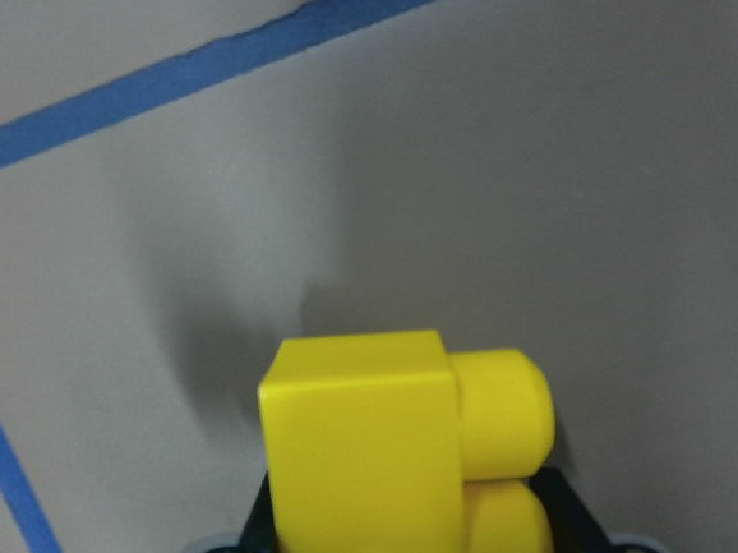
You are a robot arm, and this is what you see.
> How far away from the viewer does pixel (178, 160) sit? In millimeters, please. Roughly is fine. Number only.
152
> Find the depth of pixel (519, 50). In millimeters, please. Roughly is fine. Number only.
141
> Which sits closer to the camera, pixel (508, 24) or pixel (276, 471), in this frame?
pixel (276, 471)
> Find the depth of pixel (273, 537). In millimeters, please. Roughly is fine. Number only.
122
